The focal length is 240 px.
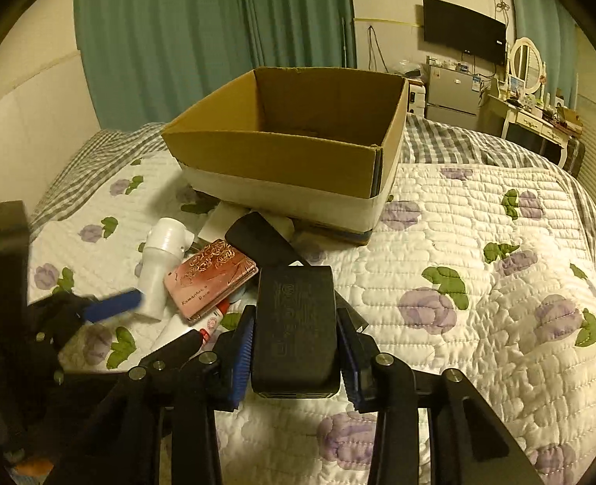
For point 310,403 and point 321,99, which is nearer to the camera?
point 310,403

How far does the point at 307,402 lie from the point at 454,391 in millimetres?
108

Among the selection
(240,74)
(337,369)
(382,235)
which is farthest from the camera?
(240,74)

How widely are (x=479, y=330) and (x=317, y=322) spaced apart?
14.3 centimetres

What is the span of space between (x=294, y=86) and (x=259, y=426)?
379 millimetres

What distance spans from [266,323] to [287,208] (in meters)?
0.132

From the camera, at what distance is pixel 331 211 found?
0.638ft

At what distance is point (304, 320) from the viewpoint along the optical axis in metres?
0.102

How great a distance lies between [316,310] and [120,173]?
442 mm

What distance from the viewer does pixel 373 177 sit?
15.2 centimetres

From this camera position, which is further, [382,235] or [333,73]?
[333,73]

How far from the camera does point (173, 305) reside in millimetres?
200

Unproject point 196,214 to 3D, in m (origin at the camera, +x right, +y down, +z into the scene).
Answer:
(-0.126, -0.035, 0.280)

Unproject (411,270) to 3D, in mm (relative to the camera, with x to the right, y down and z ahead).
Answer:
(97, 23, 189)

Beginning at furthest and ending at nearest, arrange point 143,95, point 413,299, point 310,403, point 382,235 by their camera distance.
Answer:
1. point 143,95
2. point 382,235
3. point 413,299
4. point 310,403

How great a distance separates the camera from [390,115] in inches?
10.50

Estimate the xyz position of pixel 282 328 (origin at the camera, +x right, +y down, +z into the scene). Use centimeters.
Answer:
(-0.7, 3.7, 10.0)

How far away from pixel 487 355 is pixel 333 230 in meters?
0.174

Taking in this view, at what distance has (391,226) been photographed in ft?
0.758

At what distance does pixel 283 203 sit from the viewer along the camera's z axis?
8.34 inches

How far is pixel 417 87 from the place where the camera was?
122.0 centimetres

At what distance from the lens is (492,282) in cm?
16.4

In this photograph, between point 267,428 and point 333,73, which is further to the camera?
point 333,73
